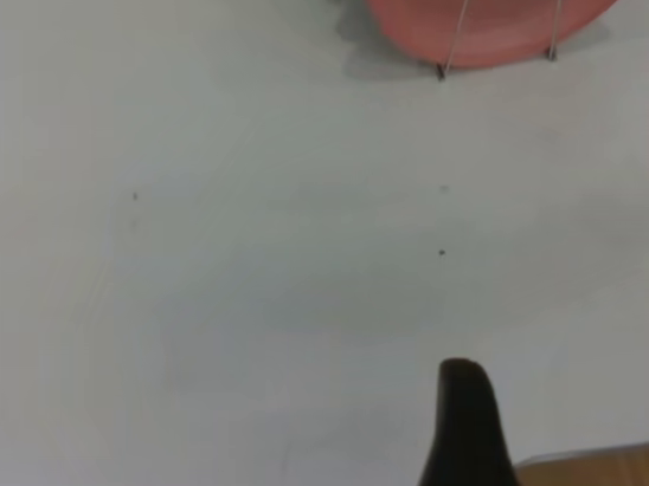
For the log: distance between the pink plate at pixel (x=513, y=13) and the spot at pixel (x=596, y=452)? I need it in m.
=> Roughly 0.307 metres in a straight line.
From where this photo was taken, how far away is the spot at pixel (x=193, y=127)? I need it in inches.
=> Roughly 21.2 inches from the viewpoint.
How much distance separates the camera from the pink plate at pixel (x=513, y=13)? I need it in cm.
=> Roughly 52.3 centimetres from the viewpoint.
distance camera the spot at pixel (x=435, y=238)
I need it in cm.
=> It's 48.3 centimetres away.
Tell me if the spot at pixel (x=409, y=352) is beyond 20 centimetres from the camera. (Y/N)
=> Y.
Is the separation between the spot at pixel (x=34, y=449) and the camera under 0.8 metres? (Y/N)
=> Y.
